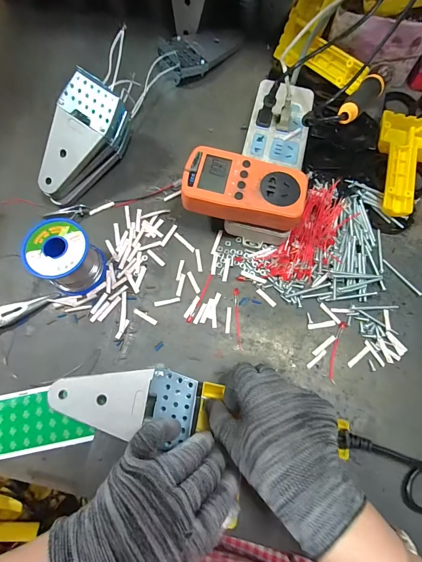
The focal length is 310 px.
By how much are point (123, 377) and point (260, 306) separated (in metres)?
0.17

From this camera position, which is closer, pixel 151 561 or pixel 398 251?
pixel 151 561

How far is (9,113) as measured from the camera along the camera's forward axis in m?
0.46

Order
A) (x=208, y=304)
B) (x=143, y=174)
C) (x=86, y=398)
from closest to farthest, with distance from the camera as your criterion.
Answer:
(x=86, y=398) < (x=208, y=304) < (x=143, y=174)

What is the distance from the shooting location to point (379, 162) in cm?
40.2

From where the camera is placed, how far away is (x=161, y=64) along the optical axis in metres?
0.46

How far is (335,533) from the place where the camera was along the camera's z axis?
0.681ft

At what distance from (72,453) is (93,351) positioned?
0.10 m

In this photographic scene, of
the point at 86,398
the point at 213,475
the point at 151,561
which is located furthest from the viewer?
the point at 86,398

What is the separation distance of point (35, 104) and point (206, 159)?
0.33 metres

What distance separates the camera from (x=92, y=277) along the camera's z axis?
0.36 m

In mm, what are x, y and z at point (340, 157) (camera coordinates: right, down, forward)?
(169, -161, 405)

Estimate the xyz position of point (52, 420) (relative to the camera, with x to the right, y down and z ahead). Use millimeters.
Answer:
(-163, 143, 319)

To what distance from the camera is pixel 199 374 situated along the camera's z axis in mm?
331

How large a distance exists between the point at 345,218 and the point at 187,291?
0.21 meters

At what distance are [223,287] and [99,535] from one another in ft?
0.80

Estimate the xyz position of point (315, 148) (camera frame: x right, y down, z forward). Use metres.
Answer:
(0.136, -0.173, 0.404)

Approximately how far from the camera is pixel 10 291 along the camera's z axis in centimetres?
36.6

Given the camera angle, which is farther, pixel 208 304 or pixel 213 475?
pixel 208 304

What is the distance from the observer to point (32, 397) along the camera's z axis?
325mm

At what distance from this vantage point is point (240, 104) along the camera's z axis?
0.46 m

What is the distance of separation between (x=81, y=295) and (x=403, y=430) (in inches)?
14.79
